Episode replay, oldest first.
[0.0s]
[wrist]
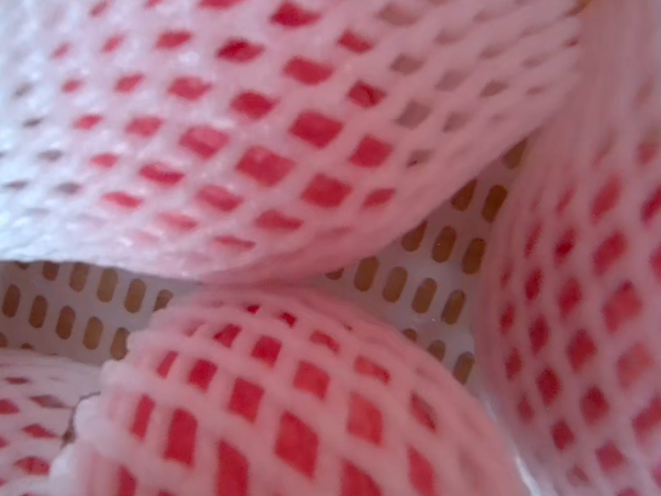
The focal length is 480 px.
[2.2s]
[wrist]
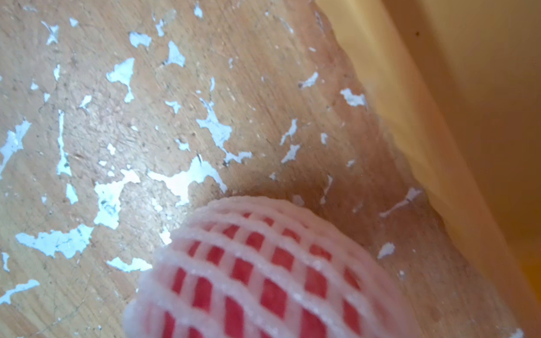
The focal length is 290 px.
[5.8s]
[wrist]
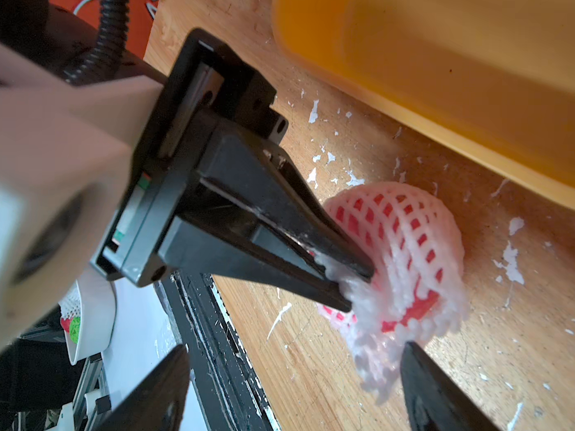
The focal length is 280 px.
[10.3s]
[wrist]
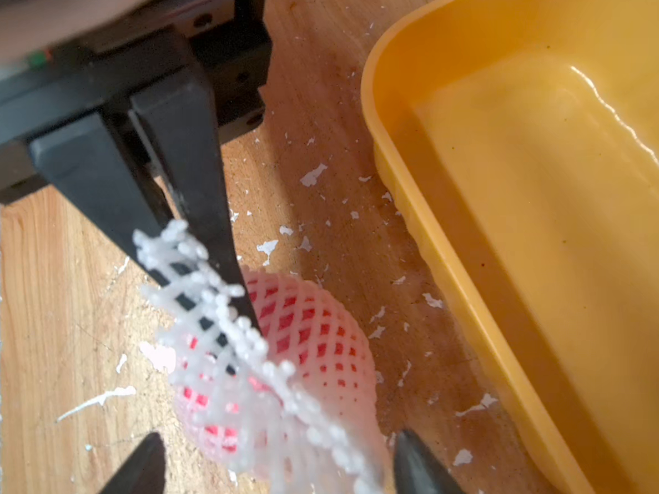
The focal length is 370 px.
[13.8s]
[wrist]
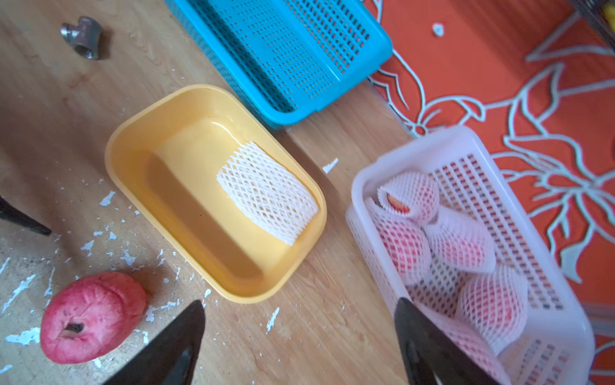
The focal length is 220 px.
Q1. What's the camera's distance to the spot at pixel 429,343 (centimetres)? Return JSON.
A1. {"answer_cm": 7.3}

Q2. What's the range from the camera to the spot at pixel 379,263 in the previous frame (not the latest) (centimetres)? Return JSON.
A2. {"answer_cm": 22.7}

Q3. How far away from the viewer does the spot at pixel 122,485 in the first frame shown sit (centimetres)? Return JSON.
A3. {"answer_cm": 6.4}

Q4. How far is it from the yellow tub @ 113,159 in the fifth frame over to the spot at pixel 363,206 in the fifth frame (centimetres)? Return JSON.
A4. {"answer_cm": 28.0}

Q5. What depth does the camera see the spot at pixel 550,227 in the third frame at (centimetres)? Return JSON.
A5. {"answer_cm": 13.5}

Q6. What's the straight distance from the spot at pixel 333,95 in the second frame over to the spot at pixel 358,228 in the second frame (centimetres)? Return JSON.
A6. {"answer_cm": 6.1}

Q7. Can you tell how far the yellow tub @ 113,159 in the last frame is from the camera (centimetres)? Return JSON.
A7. {"answer_cm": 23.0}

